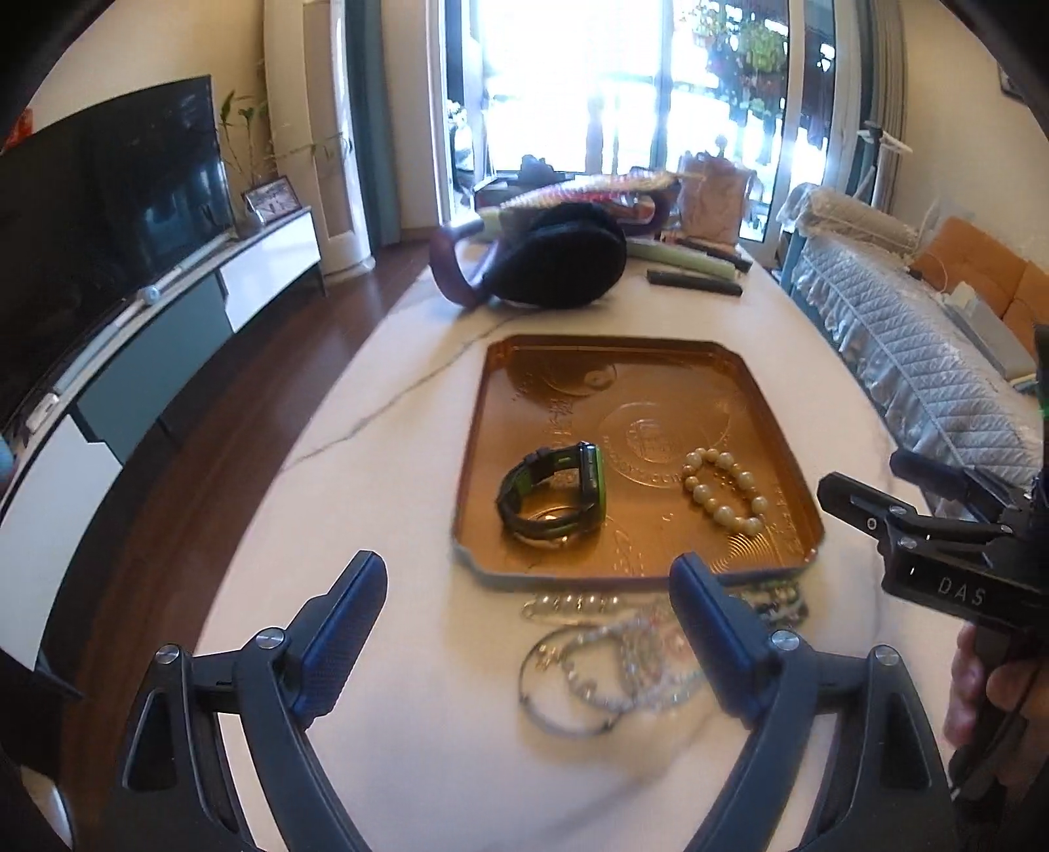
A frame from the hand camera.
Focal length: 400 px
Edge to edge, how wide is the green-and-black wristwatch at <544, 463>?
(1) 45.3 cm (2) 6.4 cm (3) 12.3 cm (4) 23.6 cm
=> (2)
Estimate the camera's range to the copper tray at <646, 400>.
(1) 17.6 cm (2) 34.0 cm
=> (2)
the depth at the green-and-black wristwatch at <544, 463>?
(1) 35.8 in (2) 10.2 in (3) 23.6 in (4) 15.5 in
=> (2)
